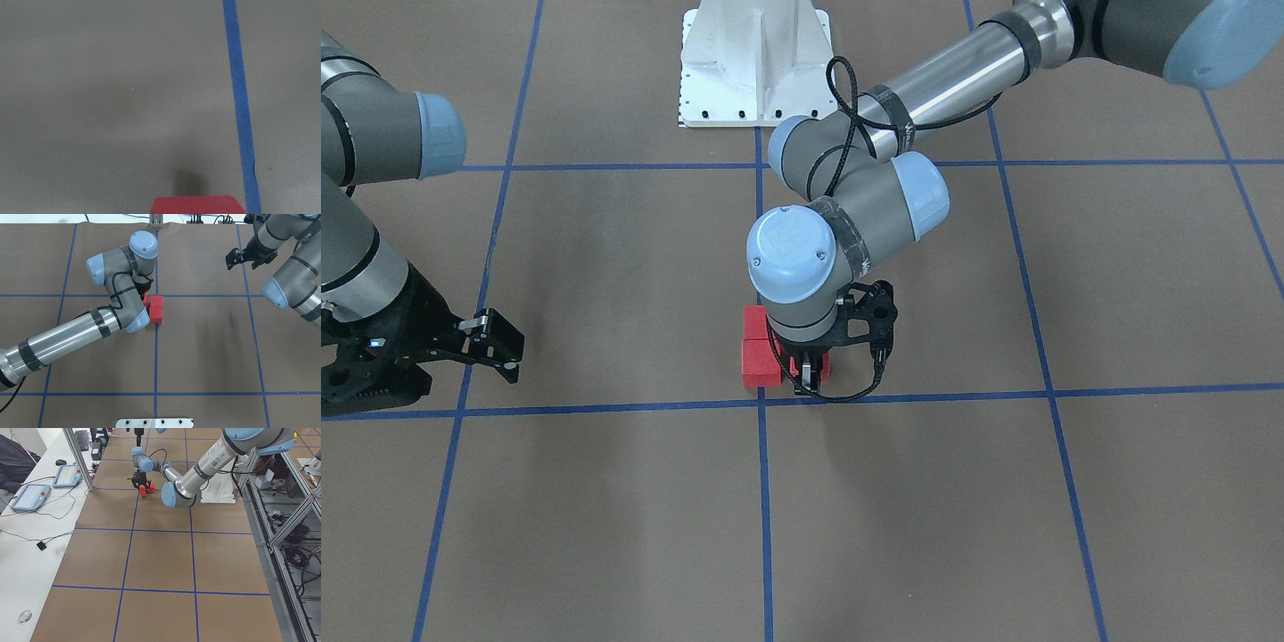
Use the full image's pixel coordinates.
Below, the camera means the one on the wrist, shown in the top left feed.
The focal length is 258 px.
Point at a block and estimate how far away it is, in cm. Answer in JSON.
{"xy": [199, 211], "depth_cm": 13.7}
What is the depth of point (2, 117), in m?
0.21
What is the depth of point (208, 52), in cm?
20.0
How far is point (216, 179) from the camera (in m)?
0.19
